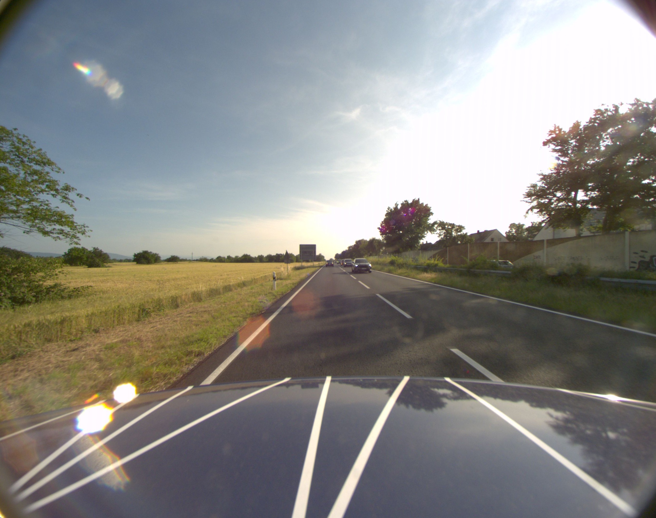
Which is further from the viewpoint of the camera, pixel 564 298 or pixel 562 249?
pixel 562 249

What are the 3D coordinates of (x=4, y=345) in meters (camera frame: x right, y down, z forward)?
(-6.73, 1.74, 4.78)

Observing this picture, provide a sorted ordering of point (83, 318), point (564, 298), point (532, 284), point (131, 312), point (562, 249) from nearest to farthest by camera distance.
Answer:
point (83, 318) < point (564, 298) < point (131, 312) < point (532, 284) < point (562, 249)

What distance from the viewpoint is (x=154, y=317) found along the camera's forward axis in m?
8.56

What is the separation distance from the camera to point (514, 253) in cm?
2608

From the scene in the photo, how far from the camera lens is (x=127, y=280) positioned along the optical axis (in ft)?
70.4

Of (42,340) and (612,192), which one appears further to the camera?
(612,192)

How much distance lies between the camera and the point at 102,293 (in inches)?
511

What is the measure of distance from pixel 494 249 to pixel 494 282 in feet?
71.4

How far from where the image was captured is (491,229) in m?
65.8

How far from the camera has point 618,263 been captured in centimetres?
1676

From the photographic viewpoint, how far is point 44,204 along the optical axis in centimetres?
1075

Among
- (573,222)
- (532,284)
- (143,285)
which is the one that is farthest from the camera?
(573,222)

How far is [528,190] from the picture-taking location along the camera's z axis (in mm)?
26118

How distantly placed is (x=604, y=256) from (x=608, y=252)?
15.0 inches

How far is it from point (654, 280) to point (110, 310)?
16.4 meters

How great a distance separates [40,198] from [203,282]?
10.2 metres

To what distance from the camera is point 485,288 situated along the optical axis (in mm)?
10332

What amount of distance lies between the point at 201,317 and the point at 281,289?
615 centimetres

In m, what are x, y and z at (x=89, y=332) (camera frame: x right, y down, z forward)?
(-6.48, 1.91, 6.22)

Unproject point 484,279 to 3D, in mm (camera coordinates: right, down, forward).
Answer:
(8417, 956, 12487)

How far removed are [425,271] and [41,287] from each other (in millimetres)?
22634

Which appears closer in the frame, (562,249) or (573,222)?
(562,249)
